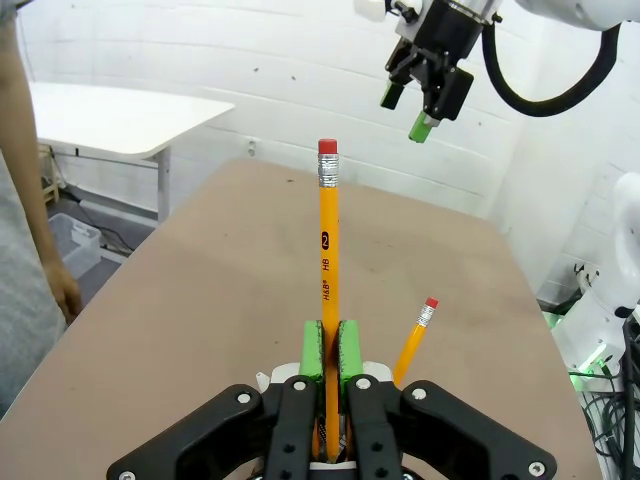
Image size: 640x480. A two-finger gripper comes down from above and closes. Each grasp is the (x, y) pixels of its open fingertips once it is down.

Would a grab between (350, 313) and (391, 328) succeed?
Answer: No

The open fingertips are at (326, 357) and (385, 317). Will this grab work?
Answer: No

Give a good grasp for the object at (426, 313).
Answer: [[398, 330], [429, 345]]

